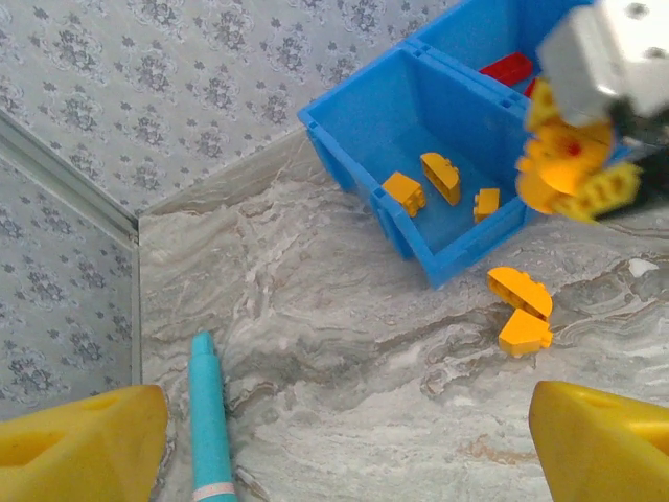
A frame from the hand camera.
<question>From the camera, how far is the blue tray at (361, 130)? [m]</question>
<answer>0.514 m</answer>
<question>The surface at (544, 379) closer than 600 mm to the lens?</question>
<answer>Yes</answer>
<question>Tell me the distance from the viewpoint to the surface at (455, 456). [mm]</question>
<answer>338 mm</answer>
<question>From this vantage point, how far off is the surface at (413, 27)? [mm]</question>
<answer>599 mm</answer>
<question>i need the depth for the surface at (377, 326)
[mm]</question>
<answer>421 mm</answer>
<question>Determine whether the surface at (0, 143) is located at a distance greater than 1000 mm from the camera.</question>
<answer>No</answer>
